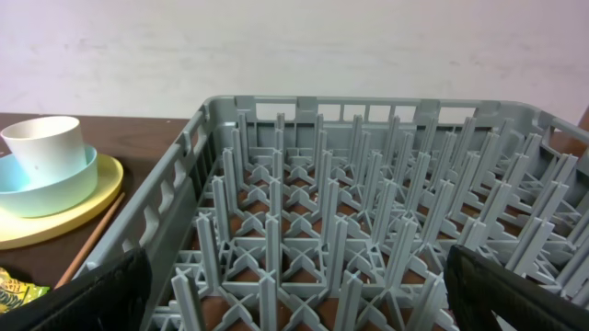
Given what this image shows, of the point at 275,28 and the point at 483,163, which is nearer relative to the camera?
the point at 483,163

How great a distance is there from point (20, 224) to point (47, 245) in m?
0.056

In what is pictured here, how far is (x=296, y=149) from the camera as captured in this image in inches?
18.49

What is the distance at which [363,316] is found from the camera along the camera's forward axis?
24.3 cm

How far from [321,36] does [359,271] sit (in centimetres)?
41.6

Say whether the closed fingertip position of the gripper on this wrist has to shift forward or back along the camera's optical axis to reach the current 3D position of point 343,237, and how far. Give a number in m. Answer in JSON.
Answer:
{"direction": "forward", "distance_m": 0.153}

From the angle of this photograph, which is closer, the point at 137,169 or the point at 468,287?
the point at 468,287

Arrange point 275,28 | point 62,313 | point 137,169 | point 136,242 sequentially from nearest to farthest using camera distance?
point 62,313
point 136,242
point 137,169
point 275,28

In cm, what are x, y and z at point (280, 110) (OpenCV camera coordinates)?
(-1.9, -8.7, 48.5)

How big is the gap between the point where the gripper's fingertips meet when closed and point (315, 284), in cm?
19.1

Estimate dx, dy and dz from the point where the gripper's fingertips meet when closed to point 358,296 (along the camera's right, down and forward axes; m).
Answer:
(0.042, 0.049, 0.094)

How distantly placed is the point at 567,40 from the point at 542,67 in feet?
0.164

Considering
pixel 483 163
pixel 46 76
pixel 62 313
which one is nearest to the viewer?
pixel 62 313

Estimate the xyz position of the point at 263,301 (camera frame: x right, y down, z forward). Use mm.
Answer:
(-18, 87, 190)

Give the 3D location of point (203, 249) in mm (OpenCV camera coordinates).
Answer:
(-71, 69, 239)

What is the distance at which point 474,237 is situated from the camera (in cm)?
27.6

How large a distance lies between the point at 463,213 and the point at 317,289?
0.216 metres

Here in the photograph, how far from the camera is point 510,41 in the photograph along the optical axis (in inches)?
20.58

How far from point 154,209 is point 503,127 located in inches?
19.17

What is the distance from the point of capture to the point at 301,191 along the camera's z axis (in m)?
0.378

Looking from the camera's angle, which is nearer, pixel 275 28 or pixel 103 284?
pixel 103 284

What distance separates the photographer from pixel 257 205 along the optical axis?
371mm

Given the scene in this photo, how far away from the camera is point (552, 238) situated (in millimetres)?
334

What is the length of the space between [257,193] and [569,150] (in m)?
0.435

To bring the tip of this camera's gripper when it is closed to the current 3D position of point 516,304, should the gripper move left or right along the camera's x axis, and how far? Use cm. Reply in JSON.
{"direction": "right", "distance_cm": 4.8}

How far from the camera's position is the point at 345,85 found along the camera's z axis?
57.6cm

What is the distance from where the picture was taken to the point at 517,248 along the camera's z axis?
0.267 metres
